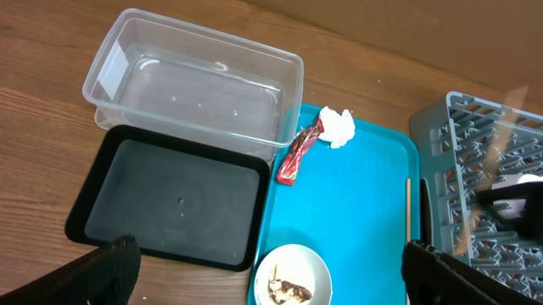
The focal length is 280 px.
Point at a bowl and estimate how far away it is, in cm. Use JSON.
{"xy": [302, 269], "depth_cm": 44.4}
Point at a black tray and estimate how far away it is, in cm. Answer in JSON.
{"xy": [174, 191], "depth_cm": 45.8}
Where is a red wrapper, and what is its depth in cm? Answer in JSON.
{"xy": [289, 169], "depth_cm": 49.8}
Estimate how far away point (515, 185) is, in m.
0.326
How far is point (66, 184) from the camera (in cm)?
42.5
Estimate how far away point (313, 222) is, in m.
0.497
